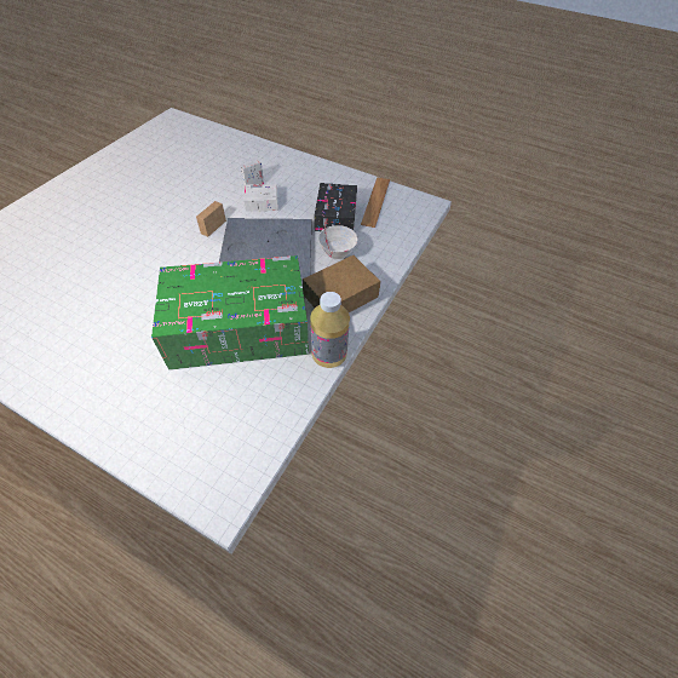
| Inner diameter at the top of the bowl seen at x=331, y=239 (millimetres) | 78 |
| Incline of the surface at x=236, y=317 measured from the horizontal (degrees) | 0 |
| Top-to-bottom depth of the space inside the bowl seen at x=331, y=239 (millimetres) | 30 |
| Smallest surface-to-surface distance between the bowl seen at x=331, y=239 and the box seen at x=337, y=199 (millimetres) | 19 |
